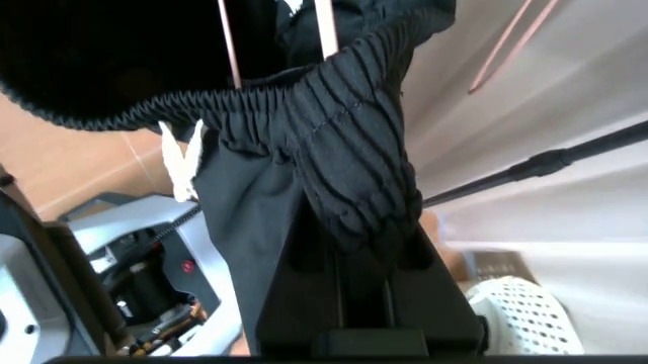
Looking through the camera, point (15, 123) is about 44 inches away.
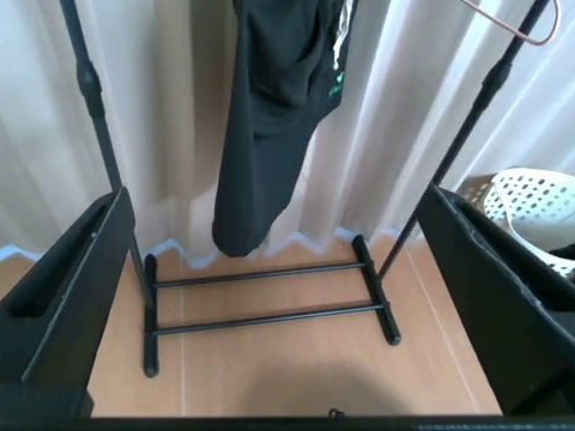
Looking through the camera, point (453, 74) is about 37 inches away.
